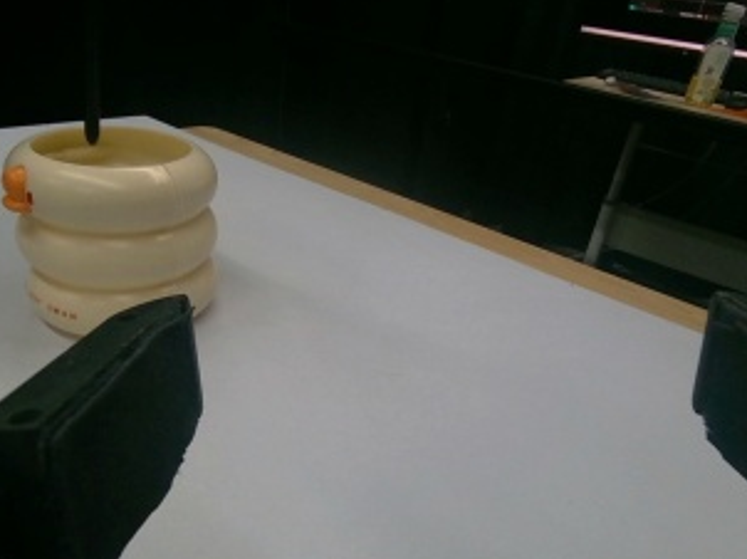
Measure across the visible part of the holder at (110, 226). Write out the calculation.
Physical size ≈ 9.8 cm
Edges: (15, 242), (207, 206)
Apparent size = √((207 - 15)² + (242 - 206)²) = 195 px
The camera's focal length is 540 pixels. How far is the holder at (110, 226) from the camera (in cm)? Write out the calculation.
Distance = focal length · physical size / apparent size = 540 · 9.8 / 195 = 27.1 cm
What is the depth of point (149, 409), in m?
0.072
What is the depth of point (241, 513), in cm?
21.8
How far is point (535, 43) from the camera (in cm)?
168.7
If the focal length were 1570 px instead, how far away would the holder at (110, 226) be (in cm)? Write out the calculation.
Distance = focal length · physical size / apparent size = 1570 · 9.8 / 195 = 78.9 cm
